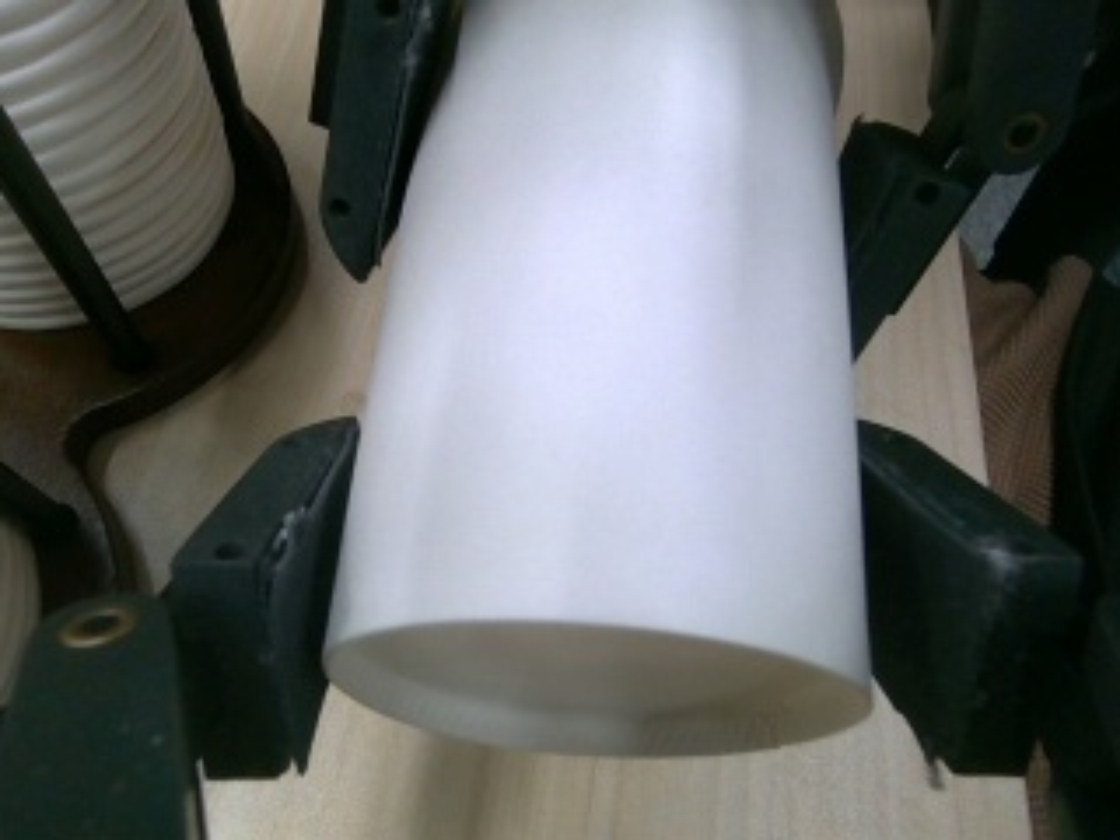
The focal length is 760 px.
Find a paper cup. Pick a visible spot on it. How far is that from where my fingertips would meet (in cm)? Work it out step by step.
Where the fingertips would meet: pixel (584, 464), depth ≈ 11.2 cm
Paper cup: pixel (600, 589), depth ≈ 5.6 cm
Forward = object depth - fingertip depth = 5.6 - 11.2 = -5.6 cm
Right of the fingertips ≈ -0.4 cm
Down from the fingertips ≈ 0.6 cm
Straight-line distance = √(forward² + right² + down²) = √((-5.6)² + (-0.4)² + 0.6²) = 5.6 cm
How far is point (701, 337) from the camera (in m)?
0.07
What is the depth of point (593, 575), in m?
0.06
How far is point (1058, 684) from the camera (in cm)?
6.1
